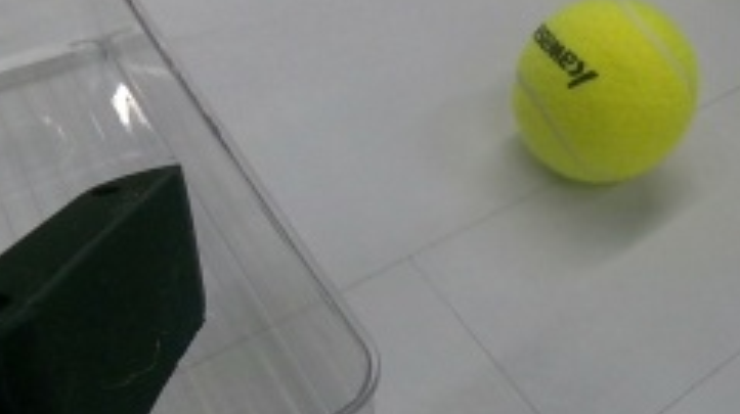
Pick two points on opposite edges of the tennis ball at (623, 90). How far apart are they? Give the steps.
Actual size ~ 6.2 cm
Edges: (514, 90), (695, 90)
Apparent size = 695 - 514 = 181 px
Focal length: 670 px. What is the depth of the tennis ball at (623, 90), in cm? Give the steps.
Distance from the camera = focal length * actual size / apparent size = 670 * 6.2 / 181 = 23.0 cm
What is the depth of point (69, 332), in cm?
6.6
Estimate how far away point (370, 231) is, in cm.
24.1
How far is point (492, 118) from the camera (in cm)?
28.4
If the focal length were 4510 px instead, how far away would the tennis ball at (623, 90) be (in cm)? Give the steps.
Distance from the camera = focal length * actual size / apparent size = 4510 * 6.2 / 181 = 154.5 cm
